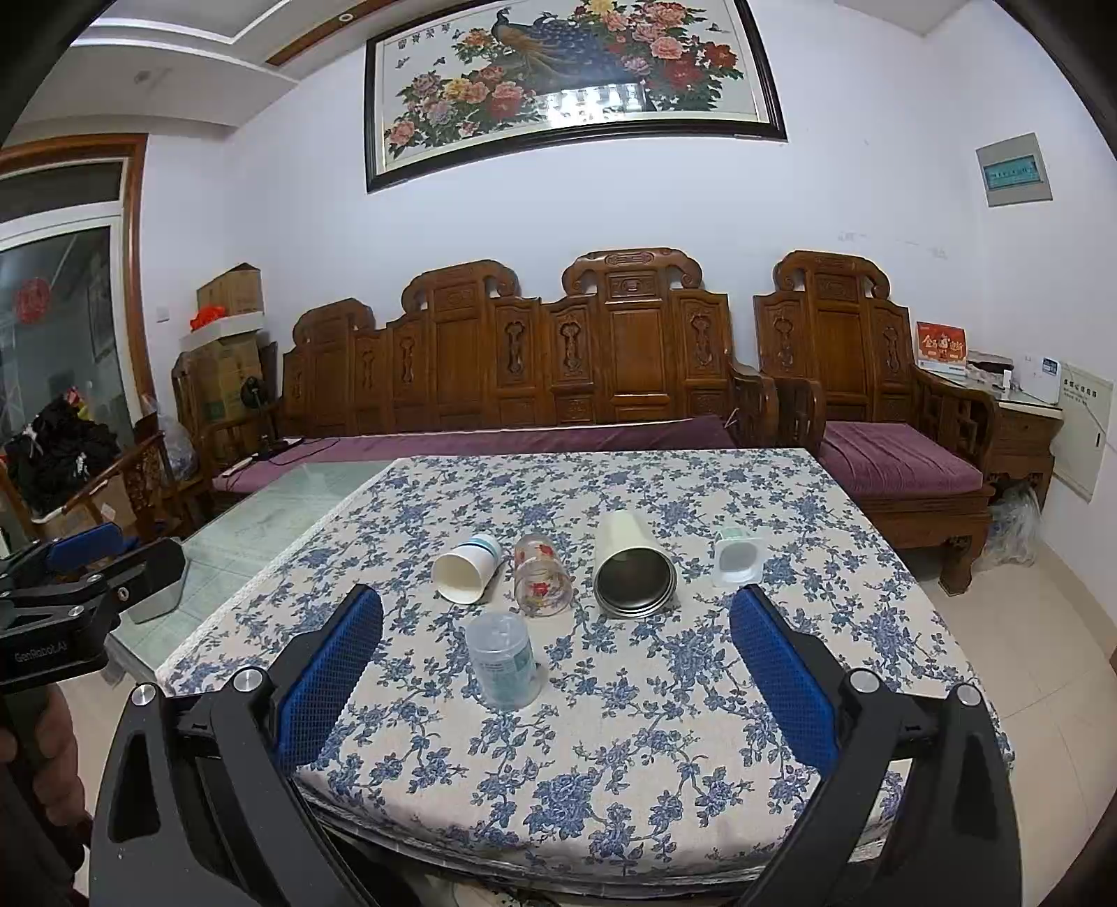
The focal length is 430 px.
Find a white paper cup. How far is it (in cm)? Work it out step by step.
Location: (463, 571)
Edge pixels: (443, 553), (490, 578)
Size in the image = √((490 − 443)² + (578 − 553)²) = 53 px
True size ≈ 6.4 cm
Depth = focal length × true size / size in the image = 430 × 6.4 / 53 = 51.9 cm
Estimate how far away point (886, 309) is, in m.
1.238
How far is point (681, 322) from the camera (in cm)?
146.9
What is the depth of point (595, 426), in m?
1.583
